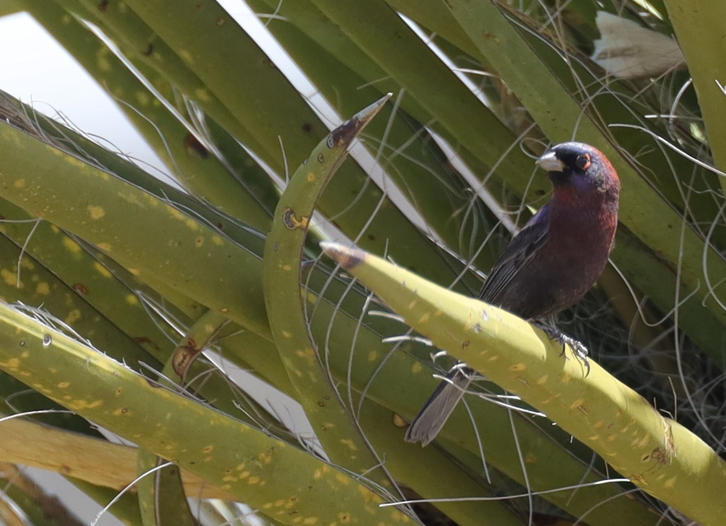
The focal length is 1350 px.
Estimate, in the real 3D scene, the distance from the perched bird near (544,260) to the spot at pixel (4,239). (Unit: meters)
About 0.191 meters, straight-line.
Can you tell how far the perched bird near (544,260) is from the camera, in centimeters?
49.4 centimeters or so.
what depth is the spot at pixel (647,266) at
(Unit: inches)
The camera is 19.2 inches from the spot at pixel (647,266).
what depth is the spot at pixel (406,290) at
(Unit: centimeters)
It's 29.3 centimeters away.
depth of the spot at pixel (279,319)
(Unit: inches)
About 15.0 inches.
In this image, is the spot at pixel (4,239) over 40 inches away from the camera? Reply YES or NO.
NO
